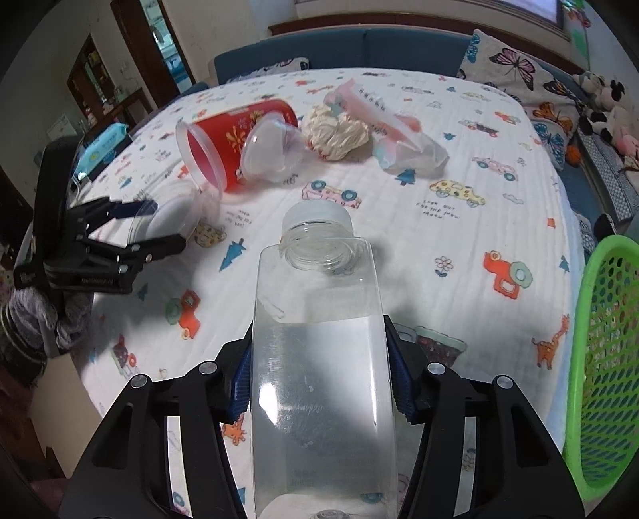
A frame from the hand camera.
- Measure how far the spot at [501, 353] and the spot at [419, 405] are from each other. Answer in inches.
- roughly 3.7 in
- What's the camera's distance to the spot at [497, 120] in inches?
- roughly 9.5 in
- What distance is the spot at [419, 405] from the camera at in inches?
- roughly 2.5 in
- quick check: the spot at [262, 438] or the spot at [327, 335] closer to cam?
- the spot at [262, 438]
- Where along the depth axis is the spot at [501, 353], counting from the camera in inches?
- roughly 4.4 in
